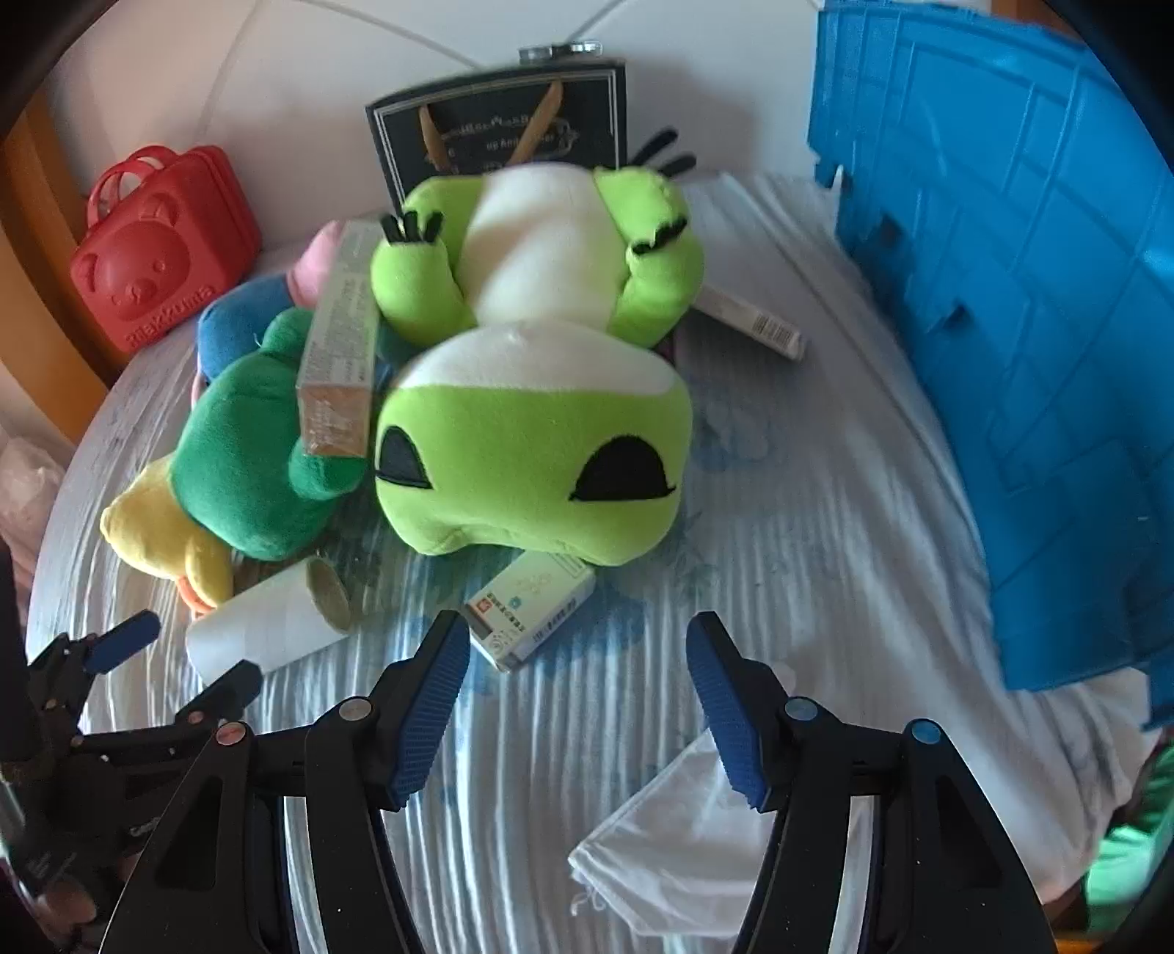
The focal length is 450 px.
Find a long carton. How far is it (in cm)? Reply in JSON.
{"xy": [338, 346], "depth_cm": 16.3}
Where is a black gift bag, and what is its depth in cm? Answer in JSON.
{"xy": [507, 125], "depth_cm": 35.7}
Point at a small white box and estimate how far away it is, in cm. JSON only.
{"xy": [529, 610], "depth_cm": 19.2}
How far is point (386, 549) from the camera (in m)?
0.244
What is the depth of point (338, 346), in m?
0.163
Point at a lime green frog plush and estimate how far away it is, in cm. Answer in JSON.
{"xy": [536, 441], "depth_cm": 15.3}
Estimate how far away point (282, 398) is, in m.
0.201
